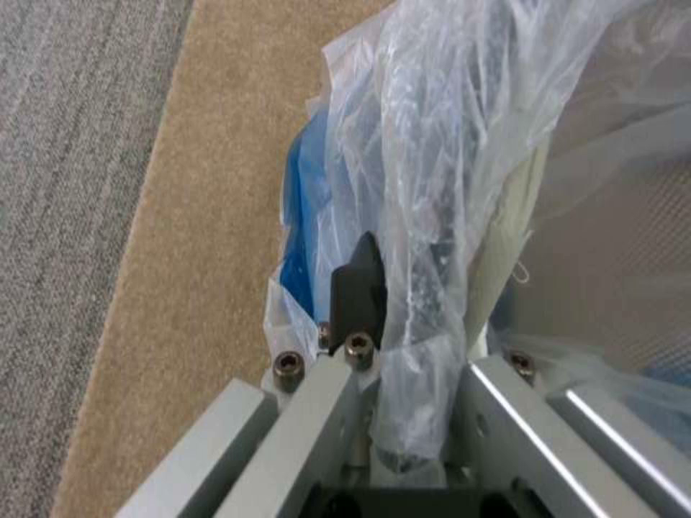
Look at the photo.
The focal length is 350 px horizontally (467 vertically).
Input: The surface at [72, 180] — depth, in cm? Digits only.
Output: 38.8
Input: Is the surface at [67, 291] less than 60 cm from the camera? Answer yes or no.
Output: Yes.
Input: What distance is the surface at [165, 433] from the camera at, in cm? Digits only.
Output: 31.9
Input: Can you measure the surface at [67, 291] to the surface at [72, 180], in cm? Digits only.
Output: 10.0
